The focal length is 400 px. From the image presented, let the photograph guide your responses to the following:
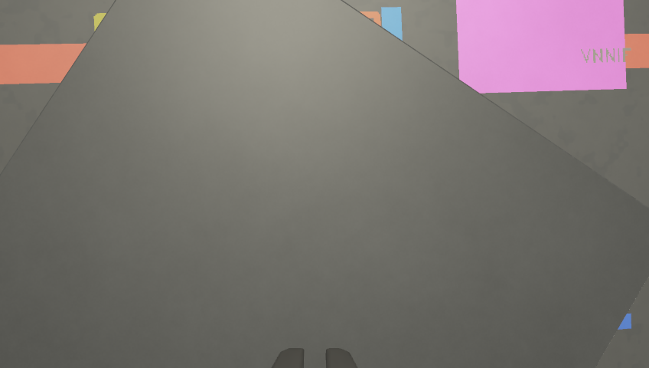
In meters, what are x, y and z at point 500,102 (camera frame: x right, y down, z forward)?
(0.086, -0.040, 0.198)

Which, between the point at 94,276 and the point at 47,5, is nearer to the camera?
the point at 94,276

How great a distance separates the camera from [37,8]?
17.9 centimetres

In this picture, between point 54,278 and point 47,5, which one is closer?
point 54,278

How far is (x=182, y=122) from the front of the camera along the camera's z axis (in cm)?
15.2

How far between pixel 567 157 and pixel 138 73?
17.1 cm

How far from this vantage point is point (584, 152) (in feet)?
0.662

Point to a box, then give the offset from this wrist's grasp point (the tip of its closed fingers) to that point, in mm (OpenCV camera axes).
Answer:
(298, 206), offset (-7, -36, 49)

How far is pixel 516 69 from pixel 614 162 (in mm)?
69

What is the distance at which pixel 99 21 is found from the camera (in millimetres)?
181

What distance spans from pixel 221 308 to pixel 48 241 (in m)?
0.067

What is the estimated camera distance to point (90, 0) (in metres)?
0.181

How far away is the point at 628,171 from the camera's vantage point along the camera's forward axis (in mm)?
204

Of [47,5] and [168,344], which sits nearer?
[168,344]

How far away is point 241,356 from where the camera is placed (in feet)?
0.506

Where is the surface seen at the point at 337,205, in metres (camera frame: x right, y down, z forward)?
(0.005, 0.008, 0.157)

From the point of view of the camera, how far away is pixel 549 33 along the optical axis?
199 millimetres

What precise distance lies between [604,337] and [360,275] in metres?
0.106
